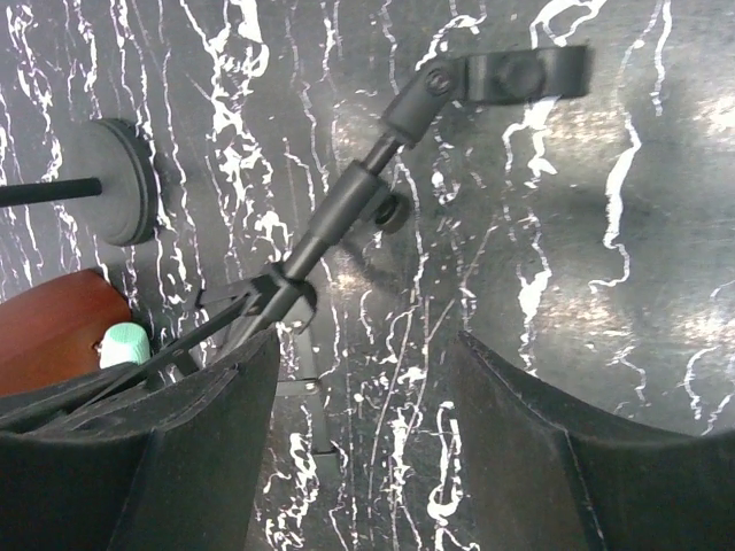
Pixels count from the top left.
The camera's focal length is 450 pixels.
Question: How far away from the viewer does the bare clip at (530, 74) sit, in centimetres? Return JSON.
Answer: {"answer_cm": 19.5}

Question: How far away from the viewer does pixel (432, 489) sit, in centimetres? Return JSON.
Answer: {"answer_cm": 32.9}

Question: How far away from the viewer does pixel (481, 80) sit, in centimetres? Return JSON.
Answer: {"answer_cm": 19.8}

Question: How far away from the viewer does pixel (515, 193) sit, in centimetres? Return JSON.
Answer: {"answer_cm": 24.2}

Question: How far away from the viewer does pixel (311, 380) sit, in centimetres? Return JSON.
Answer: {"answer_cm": 35.8}

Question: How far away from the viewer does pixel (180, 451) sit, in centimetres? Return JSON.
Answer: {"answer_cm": 7.1}

